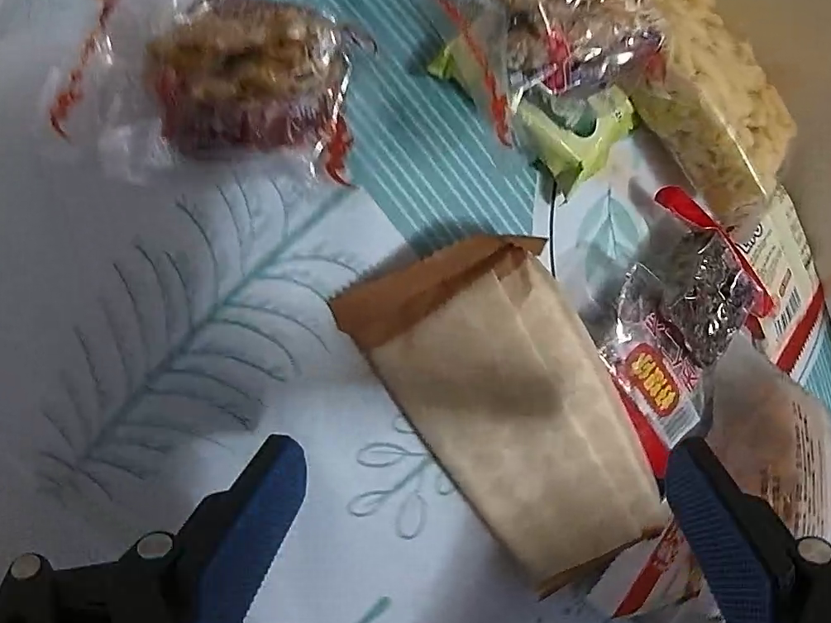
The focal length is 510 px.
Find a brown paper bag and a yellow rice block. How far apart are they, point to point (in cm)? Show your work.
Brown paper bag: at (507, 400), depth ≈ 14.7 cm
Yellow rice block: at (715, 96), depth ≈ 14.9 cm
Difference in the image plane ≈ 12.3 cm
Depth difference = 14.9 - 14.7 = 0.2 cm
Straight-line distance = sqrt(difference in the image plane^2 + depth difference^2) = sqrt(12.3^2 + 0.2^2) = 12.3 cm
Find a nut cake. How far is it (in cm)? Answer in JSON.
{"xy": [252, 78], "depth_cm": 10.5}
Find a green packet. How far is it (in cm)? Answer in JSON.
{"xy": [565, 135], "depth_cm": 14.8}
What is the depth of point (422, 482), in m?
0.159
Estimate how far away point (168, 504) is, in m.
0.127
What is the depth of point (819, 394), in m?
0.248
